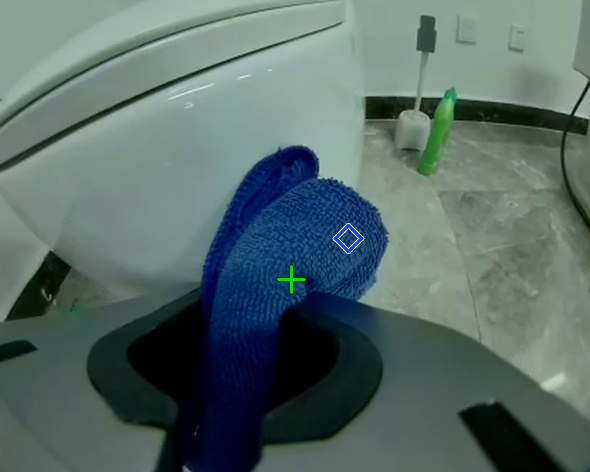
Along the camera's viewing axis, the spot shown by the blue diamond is 0.09 meters out.
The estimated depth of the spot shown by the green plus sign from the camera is 0.08 meters.
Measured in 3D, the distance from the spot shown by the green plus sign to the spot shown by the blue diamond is 0.03 meters.
